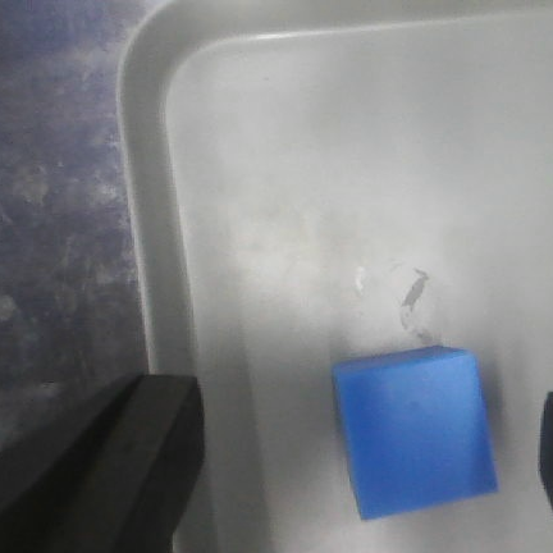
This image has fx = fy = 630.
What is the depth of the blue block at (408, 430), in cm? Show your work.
Real size ≈ 3.6 cm
Edges: (347, 442), (485, 417)
Size in the image = √((485 − 347)² + (442 − 417)²) = 140 px
Depth = focal length × real size / size in the image = 630 × 3.6 / 140 = 16.2 cm
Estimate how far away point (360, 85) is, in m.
0.20
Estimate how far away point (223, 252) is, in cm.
18.9
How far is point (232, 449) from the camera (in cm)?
18.6
